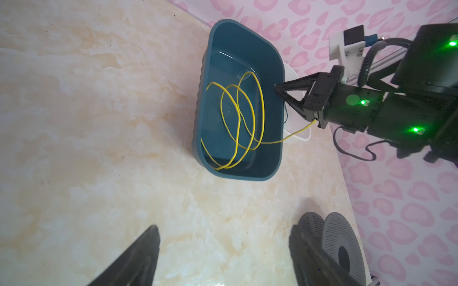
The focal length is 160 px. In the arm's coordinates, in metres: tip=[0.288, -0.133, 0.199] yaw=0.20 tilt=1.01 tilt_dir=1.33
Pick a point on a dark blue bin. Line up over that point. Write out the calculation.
Dark blue bin: at (239, 52)
Where the gripper would land: (148, 224)
Gap right in the picture ≈ 0.098 m
Gap up in the picture ≈ 0.293 m
Picture right, in the arm's axes = (cos(yaw), sin(yaw)) = (cos(0.20), sin(0.20)) = (0.980, 0.199)
Picture up, in the arm's axes = (-sin(yaw), cos(yaw)) = (-0.199, 0.980)
Move = gap right × picture right + gap up × picture up = 0.098 × (0.980, 0.199) + 0.293 × (-0.199, 0.980) = (0.038, 0.307) m
New position = tip + move = (0.288, -0.133) + (0.038, 0.307) = (0.326, 0.174) m
Length of the move = √(0.038² + 0.307²) = 0.309 m
Lined up already (within 0.02 m)? 0.309 ≥ 0.02, so no
